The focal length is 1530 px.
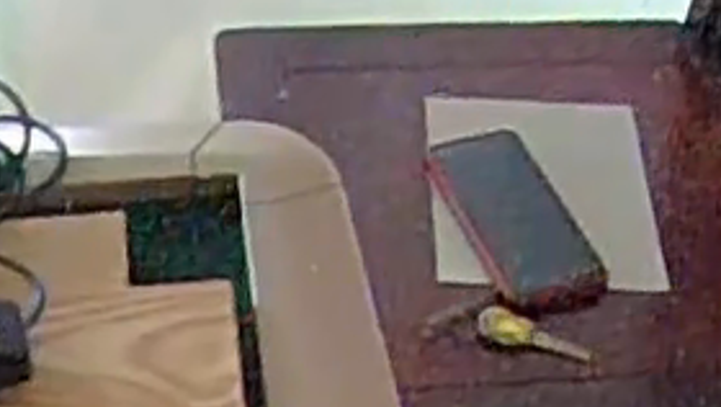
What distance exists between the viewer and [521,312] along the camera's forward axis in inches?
41.81

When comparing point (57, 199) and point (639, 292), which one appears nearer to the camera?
point (57, 199)

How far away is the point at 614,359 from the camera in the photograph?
1.050m

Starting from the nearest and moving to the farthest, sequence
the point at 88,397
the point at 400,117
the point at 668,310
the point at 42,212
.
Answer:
1. the point at 88,397
2. the point at 42,212
3. the point at 668,310
4. the point at 400,117

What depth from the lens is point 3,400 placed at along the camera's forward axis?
55.9 cm

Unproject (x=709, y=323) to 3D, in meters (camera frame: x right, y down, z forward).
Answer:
(0.240, 0.082, 1.061)

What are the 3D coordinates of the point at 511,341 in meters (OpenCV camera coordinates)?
(0.103, 0.094, 1.048)

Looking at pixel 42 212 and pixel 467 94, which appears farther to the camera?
pixel 467 94

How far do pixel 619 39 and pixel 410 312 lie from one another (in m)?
0.373

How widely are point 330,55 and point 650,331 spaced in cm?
34.7

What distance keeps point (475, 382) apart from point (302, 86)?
0.295m

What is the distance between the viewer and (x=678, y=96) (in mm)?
1266

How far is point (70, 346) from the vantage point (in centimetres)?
58.0

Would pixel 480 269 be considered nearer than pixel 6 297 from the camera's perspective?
No

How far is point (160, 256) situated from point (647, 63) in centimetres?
73.1

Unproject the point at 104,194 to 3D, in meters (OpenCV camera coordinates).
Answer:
(-0.111, -0.004, 0.658)

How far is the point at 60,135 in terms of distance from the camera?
683mm

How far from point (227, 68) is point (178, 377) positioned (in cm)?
64.5

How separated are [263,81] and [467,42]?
0.183 metres

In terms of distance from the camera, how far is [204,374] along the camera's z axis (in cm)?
58.4

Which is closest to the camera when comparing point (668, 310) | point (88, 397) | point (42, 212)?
point (88, 397)

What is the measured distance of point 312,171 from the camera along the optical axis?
676 mm

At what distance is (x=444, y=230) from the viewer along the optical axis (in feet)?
3.580
